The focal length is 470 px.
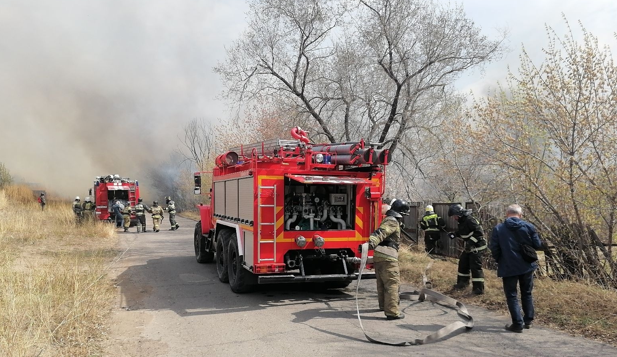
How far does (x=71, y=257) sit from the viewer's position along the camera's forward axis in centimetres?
1059

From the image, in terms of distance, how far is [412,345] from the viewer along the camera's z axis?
498 centimetres

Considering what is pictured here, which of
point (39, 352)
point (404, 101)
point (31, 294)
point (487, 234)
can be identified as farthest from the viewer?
point (404, 101)

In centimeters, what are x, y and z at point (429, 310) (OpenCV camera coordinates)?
(167, 183, 654)

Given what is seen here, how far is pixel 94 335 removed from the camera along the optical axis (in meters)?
5.30

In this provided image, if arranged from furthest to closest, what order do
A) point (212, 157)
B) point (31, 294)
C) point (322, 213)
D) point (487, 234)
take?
point (212, 157) → point (487, 234) → point (322, 213) → point (31, 294)

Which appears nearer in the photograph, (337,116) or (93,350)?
(93,350)

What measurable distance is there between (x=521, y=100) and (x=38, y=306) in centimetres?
787

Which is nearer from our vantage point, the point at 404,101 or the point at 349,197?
the point at 349,197

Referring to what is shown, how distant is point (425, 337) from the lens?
5.01m

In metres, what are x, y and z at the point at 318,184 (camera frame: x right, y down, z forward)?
(0.16, 0.09, 7.46)

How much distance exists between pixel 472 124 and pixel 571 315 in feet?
13.7

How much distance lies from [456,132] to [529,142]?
1.53 m

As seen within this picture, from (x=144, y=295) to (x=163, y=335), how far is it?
2483 millimetres

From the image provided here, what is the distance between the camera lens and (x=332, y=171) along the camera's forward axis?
749cm

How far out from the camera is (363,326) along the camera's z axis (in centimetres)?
573

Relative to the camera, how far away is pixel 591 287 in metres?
6.38

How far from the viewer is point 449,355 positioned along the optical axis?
4.64 metres

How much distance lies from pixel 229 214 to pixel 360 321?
390 centimetres

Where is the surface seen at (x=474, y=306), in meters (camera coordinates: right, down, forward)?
(2.38, 1.83, 6.74)

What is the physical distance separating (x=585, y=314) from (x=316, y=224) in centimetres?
382

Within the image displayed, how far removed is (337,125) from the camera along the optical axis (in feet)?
51.0
